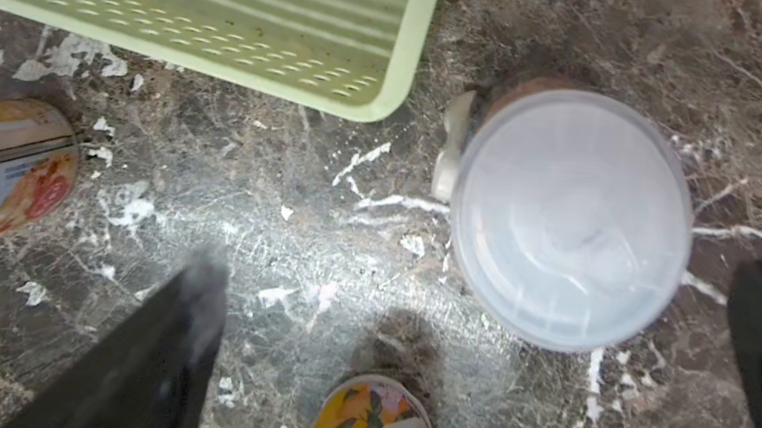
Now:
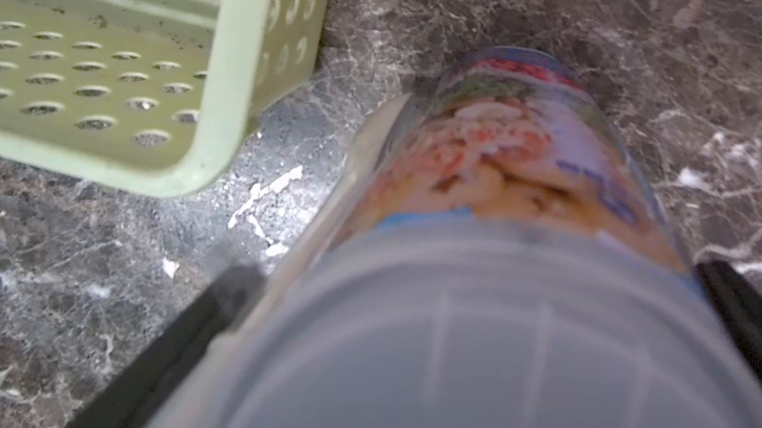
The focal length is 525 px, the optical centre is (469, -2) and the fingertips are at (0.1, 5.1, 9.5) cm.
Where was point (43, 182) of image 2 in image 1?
[199, 144]
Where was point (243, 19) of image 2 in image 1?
[418, 25]
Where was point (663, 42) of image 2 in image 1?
[640, 72]
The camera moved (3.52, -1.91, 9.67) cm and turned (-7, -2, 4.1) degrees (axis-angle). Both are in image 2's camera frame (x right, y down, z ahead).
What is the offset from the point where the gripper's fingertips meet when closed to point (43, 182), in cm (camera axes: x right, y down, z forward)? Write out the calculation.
In image 1: (199, 144)
Lens distortion: small
Without the rotation = (199, 144) rotated by (7, 2, -4.1) degrees = (237, 92)
Disparity in x = 237 − 43 = 194 px
Pixels from centre = 237 − 469 = -232 px
Depth = (focal length × move right − pixels from centre × move ahead) ÷ disparity = (525 × 3.52 − (-232) × 9.67) ÷ 194 = (1848 − (-2243.44)) ÷ 194 = 4091.44 ÷ 194 = 21.1 cm
Right of the camera ≈ -17.2 cm
Down from the camera ≈ 6.9 cm
From the fingertips = (right, down, depth) − fingertips = (-17.2, 6.9, 21.1) − (0.1, 5.1, 9.5) = (-17.3, 1.8, 11.6) cm
Between the fingers? no
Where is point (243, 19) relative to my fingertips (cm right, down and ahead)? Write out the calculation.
In image 1: (418, 25)
Lens distortion: small
Without the rotation = (418, 25) rotated by (7, 2, -4.1) degrees = (436, -36)
Disparity in x = 436 − 243 = 193 px
Pixels from centre = 436 − 469 = -33 px
Depth = (focal length × move right − pixels from centre × move ahead) ÷ disparity = (525 × 3.52 − (-33) × 9.67) ÷ 193 = (1848 − (-319.11)) ÷ 193 = 2167.11 ÷ 193 = 11.2 cm
Right of the camera = (x − centre x) × depth ÷ focal length = (243 − 469) × 11.2 ÷ 525 = -4.8 cm
Down from the camera = (y − centre y) × depth ÷ focal length = (19 − (-2)) × 11.2 ÷ 525 = 0.4 cm
From the fingertips = (right, down, depth) − fingertips = (-4.8, 0.4, 11.2) − (0.1, 5.1, 9.5) = (-4.9, -4.7, 1.7) cm
Between the fingers? no
